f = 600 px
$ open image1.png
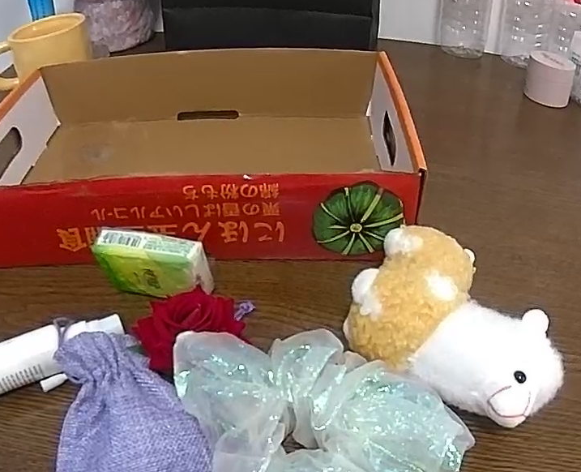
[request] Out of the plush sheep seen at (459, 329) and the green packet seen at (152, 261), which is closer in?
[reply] The plush sheep
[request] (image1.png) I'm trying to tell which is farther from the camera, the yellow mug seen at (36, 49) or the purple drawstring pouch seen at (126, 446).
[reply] The yellow mug
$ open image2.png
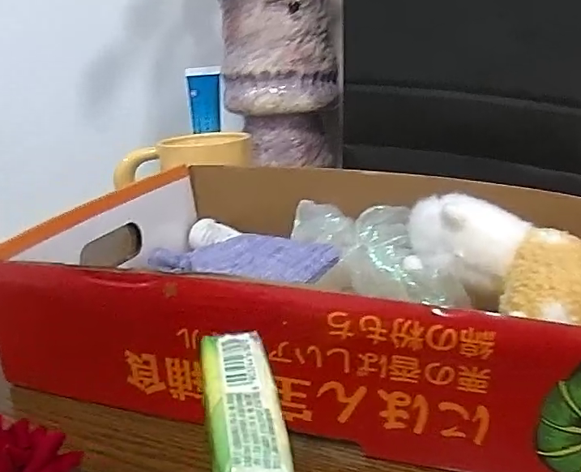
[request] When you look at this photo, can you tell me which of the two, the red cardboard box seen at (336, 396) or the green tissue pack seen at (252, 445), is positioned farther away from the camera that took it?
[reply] The red cardboard box
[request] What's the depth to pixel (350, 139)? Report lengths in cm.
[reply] 62.2 centimeters
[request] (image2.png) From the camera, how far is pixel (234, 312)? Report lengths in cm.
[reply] 22.4 centimeters
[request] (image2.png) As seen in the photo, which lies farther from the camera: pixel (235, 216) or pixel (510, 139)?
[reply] Pixel (510, 139)
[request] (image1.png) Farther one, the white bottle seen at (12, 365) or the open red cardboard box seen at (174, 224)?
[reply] The open red cardboard box
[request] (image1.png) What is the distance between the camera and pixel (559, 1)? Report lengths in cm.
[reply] 67.4 centimeters
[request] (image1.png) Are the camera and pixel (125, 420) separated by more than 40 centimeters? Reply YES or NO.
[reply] NO
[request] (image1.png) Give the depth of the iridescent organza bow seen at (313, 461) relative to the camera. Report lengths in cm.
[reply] 23.8 centimeters
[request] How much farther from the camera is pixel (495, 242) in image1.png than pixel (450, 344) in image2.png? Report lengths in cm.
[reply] 23.7 centimeters
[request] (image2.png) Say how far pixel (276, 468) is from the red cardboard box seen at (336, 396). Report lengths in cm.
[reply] 10.6 centimeters
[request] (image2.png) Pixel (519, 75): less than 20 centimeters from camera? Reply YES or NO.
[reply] NO
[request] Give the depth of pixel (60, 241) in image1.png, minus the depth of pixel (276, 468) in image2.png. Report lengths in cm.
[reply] 27.8 centimeters
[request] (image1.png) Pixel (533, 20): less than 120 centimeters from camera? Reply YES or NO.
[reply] YES
